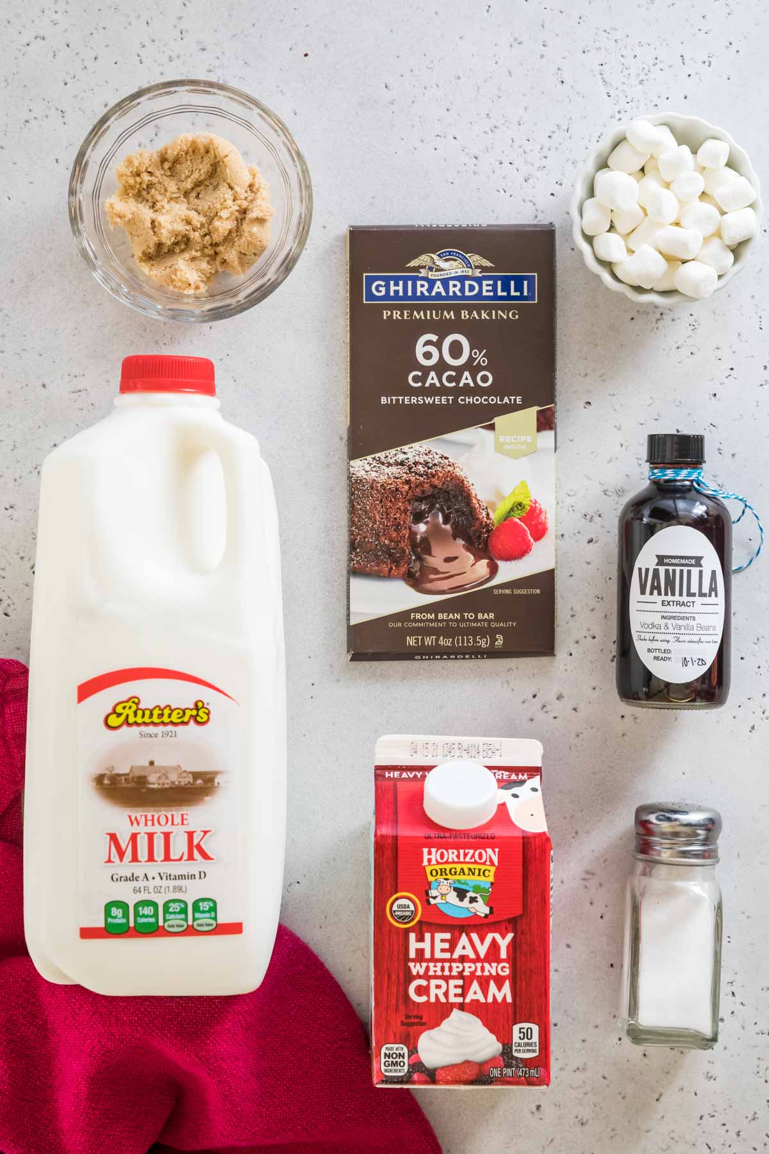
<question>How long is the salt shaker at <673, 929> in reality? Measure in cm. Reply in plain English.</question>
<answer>9.5 centimetres, roughly.</answer>
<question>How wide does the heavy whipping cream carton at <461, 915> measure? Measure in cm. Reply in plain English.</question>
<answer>Probably around 6.3 centimetres.</answer>
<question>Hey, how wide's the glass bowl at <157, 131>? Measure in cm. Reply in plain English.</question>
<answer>It measures about 9.7 centimetres.</answer>
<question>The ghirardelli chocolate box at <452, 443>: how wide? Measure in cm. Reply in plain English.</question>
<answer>That'd be about 8.4 centimetres.</answer>
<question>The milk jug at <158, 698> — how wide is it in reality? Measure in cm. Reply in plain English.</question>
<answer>9.2 centimetres wide.</answer>
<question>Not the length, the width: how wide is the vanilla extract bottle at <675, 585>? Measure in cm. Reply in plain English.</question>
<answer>Around 4.4 centimetres, I'd say.</answer>
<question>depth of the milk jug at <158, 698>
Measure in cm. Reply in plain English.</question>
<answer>Maybe 40.8 centimetres.</answer>
